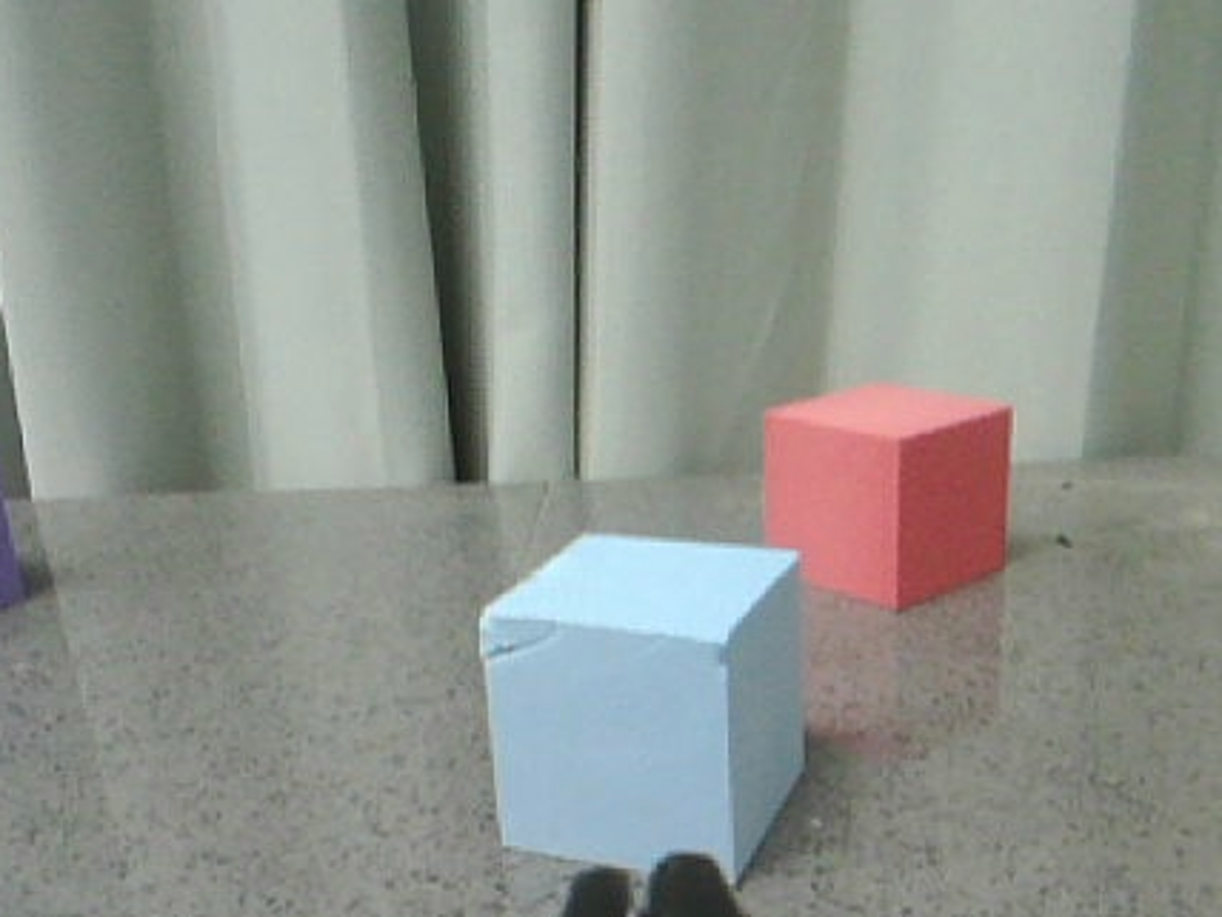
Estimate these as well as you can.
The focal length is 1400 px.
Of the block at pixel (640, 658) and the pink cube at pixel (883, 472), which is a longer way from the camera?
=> pink cube
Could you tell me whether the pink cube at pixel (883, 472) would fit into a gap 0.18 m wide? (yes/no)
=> yes
